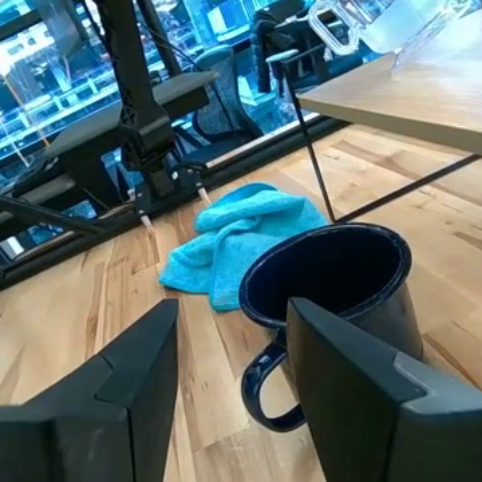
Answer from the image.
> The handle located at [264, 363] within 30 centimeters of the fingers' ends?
Yes.
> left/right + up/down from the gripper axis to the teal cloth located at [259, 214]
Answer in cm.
Right 6.3 centimeters, then down 9.7 centimeters.
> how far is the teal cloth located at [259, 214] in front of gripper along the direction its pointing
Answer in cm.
40.4 centimeters.
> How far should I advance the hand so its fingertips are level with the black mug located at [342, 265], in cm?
17.9 centimeters.
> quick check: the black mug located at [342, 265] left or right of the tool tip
Right.
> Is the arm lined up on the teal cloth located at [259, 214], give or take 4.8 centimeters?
No.
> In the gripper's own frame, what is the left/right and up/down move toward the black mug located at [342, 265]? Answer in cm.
Right 8.9 centimeters, then down 6.5 centimeters.
